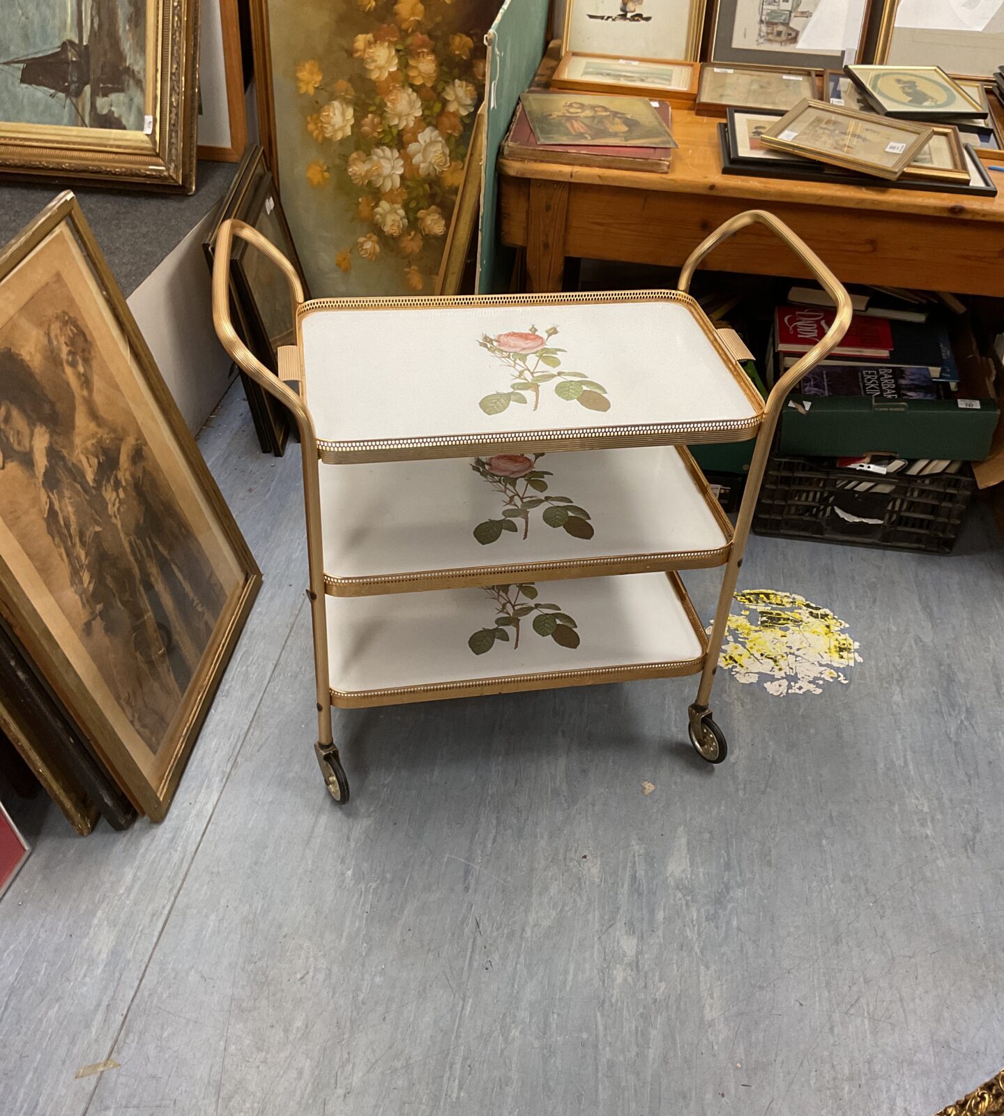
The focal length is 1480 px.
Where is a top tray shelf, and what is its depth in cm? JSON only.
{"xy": [518, 375], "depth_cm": 206.6}
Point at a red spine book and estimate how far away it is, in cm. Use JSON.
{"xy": [820, 321], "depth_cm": 276.5}
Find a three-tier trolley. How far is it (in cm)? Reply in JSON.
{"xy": [512, 483], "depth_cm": 226.6}
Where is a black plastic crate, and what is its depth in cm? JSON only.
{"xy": [860, 510], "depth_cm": 277.0}
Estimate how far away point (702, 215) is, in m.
2.510
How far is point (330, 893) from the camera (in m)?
2.174
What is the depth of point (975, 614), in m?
2.650
